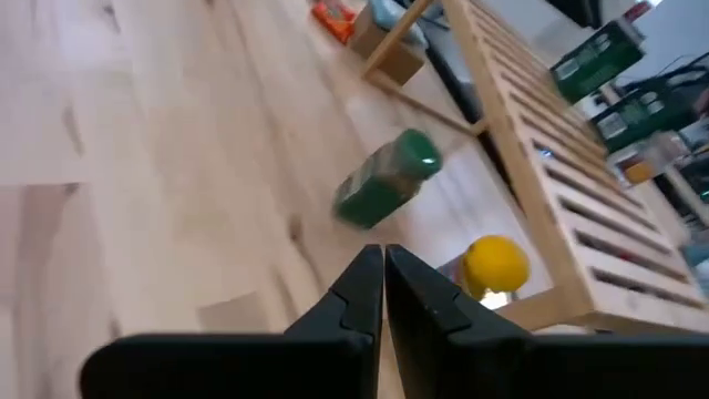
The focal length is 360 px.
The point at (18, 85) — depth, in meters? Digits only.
0.244

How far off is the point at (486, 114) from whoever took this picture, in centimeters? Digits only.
29.9

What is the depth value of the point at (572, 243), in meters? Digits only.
0.224

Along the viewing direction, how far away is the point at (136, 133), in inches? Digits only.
10.9

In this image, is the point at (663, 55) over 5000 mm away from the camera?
nope

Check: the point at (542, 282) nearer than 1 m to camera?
yep

